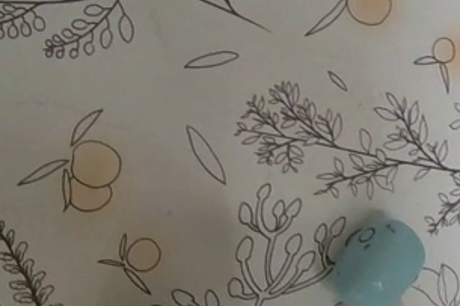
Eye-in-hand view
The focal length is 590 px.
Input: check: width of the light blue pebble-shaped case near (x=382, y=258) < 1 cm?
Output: no
